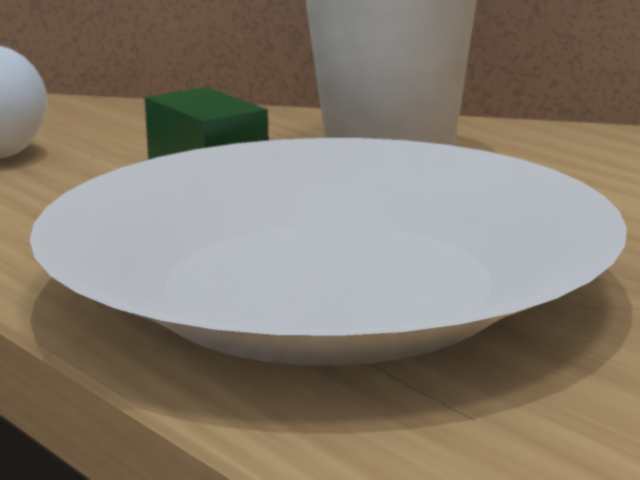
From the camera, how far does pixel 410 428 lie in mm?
314

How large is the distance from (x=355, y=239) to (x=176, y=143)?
0.087 m

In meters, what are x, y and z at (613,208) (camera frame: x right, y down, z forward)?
(0.082, -0.009, 0.388)

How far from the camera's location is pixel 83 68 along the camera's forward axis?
61.0 cm

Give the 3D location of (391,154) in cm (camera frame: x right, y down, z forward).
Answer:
(2.3, -2.8, 45.1)

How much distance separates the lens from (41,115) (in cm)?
51.3

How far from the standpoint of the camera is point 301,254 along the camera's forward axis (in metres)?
0.409

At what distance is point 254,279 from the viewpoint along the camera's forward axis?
1.282ft

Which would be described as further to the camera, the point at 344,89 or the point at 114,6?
the point at 114,6

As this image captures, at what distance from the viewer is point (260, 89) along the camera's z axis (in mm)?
592

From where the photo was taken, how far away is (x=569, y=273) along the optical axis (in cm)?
35.6

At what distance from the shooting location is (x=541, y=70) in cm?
55.8

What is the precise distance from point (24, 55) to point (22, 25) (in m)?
0.013

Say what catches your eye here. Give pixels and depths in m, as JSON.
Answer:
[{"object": "plate", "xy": [328, 245], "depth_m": 0.416}]

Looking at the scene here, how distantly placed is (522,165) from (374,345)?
0.122m

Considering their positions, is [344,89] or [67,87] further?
[67,87]

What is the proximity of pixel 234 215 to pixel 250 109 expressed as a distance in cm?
5.2
